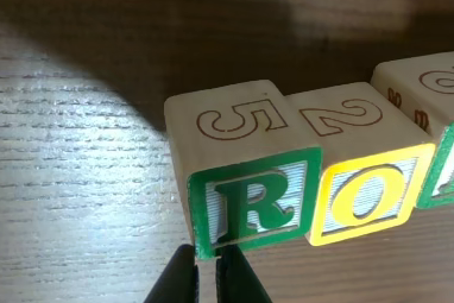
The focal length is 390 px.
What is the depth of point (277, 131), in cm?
8.3
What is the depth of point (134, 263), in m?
0.14
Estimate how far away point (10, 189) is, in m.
0.10
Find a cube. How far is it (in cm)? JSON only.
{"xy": [245, 149], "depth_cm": 7.9}
